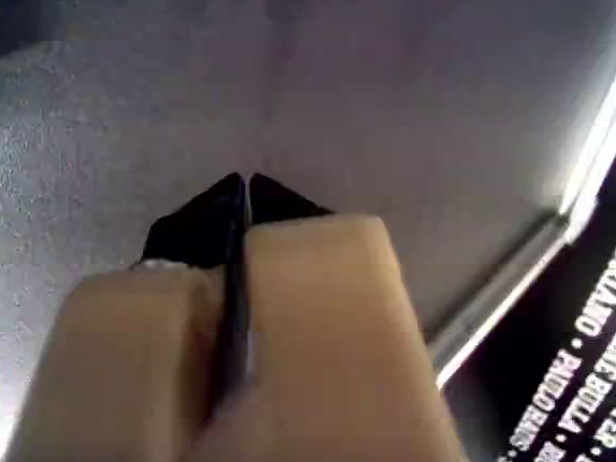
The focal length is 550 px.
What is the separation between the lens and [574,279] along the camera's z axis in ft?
2.08

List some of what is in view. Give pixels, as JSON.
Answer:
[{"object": "pale rail", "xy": [521, 283]}]

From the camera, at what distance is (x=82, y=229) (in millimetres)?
221

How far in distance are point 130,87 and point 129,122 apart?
0.01 metres

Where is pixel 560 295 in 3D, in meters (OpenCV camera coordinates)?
(0.307, 0.078, 0.659)

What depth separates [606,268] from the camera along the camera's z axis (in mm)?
603

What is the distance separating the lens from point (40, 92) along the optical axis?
186 millimetres

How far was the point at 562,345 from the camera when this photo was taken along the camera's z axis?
0.69 m

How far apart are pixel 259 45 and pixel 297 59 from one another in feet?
0.07

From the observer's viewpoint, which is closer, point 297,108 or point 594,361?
point 297,108

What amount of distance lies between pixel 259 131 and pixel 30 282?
114 millimetres

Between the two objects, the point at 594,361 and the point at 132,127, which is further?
the point at 594,361

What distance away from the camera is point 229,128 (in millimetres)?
238

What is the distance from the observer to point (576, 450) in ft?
2.42

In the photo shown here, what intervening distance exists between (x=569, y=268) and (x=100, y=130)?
22.92 inches

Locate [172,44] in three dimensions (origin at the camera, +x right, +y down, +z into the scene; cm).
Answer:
(-5.0, -6.9, 20.4)

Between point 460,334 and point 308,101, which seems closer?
point 308,101

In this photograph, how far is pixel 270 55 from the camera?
9.09 inches
